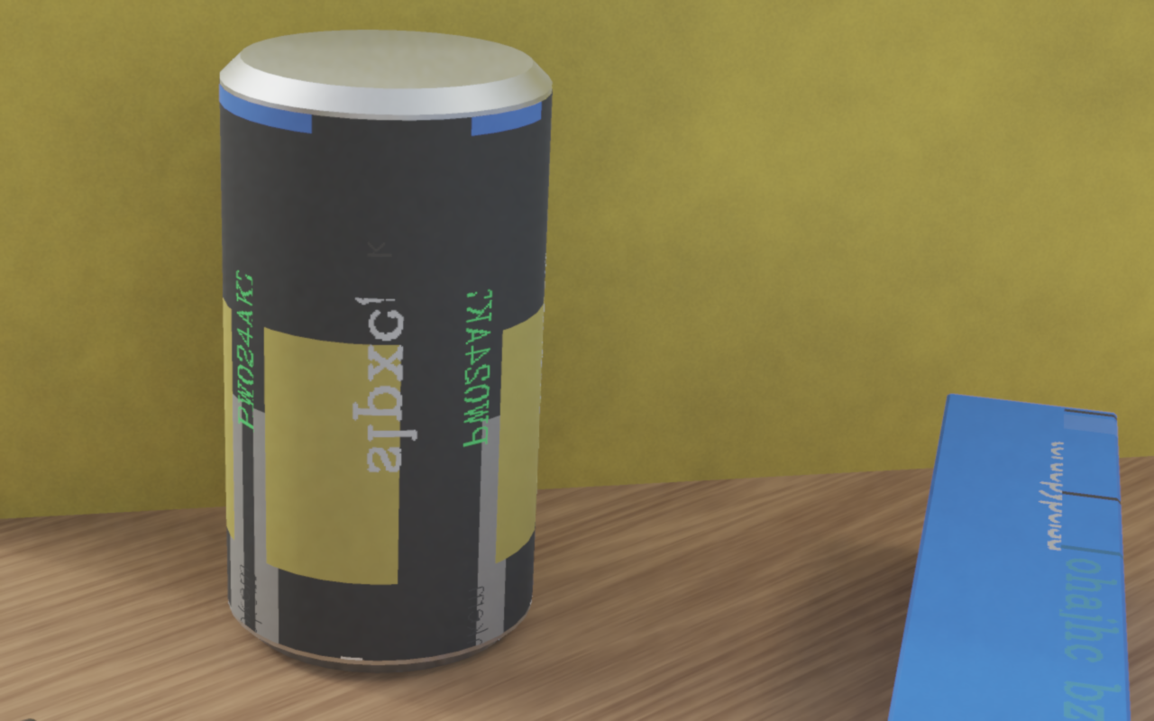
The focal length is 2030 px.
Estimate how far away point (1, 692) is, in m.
0.404
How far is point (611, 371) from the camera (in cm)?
50.5
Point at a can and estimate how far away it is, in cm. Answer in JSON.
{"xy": [382, 342], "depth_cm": 39.0}
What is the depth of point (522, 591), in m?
0.431
